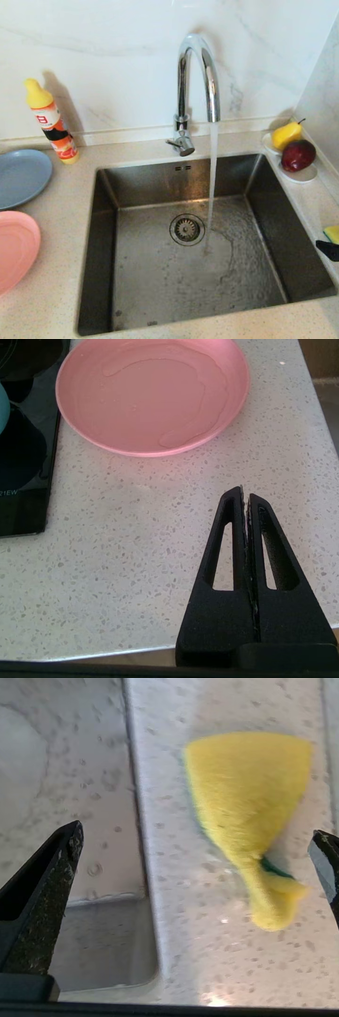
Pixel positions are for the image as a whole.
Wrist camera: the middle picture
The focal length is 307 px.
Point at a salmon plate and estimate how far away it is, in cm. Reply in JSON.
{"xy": [152, 393], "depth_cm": 35.2}
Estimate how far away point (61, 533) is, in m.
0.281
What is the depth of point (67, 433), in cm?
33.1
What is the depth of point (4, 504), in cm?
28.7
